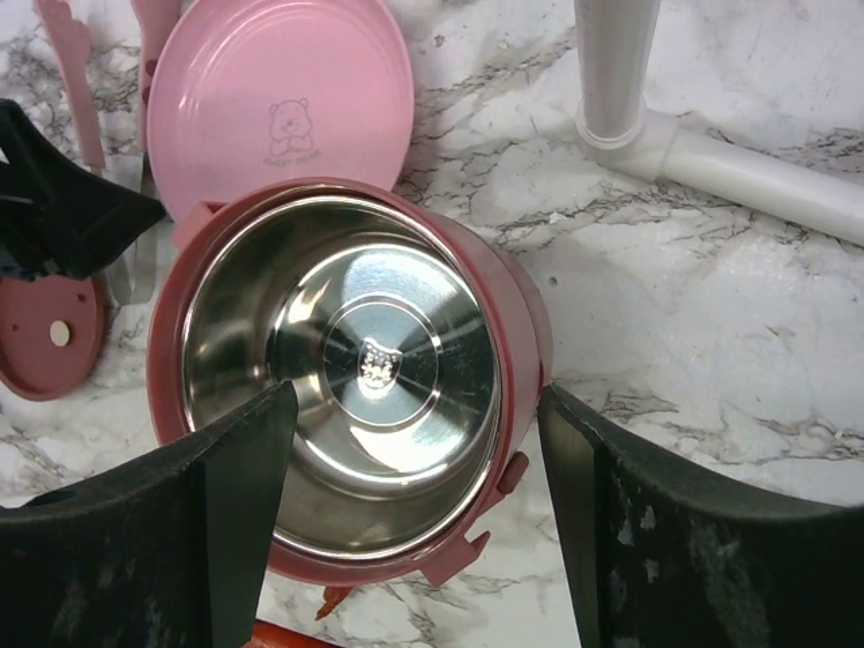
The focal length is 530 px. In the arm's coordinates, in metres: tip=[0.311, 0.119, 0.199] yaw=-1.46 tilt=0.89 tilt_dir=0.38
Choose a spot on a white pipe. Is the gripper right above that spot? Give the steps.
White pipe: at (613, 27)
Where the gripper would land: (478, 370)
Offset right in the image ≈ 0.054 m
Offset up in the image ≈ 0.108 m
Image right, in the arm's axes = (cos(yaw), sin(yaw)) = (cos(-1.46), sin(-1.46)) = (0.111, -0.994)
Image up, in the arm's axes = (-sin(yaw), cos(yaw)) = (0.994, 0.111)
Move = offset right * image right + offset up * image up = 0.054 * (0.111, -0.994) + 0.108 * (0.994, 0.111) = (0.113, -0.042) m
Goal = tip + move = (0.311, 0.119) + (0.113, -0.042) = (0.424, 0.077) m
Length of the move = sqrt(0.113^2 + (-0.042)^2) = 0.121 m
Lined up (within 0.02 m)? 0.121 >= 0.02, so no
